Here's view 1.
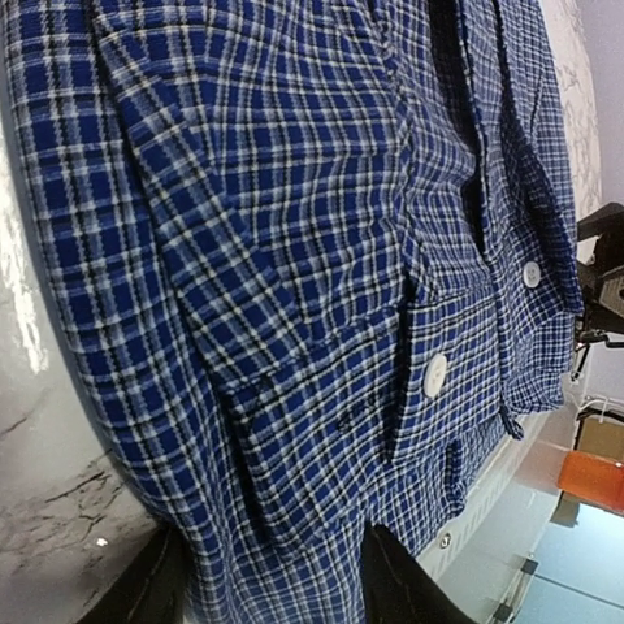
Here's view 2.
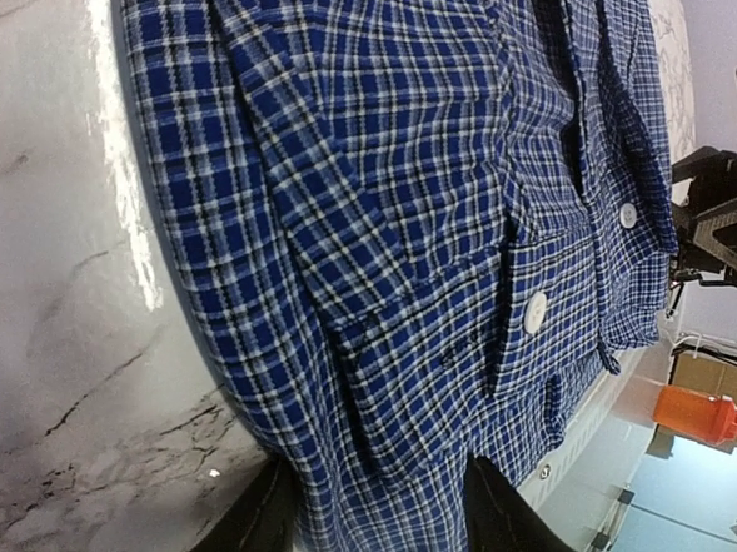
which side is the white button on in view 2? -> right
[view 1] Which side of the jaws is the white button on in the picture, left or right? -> right
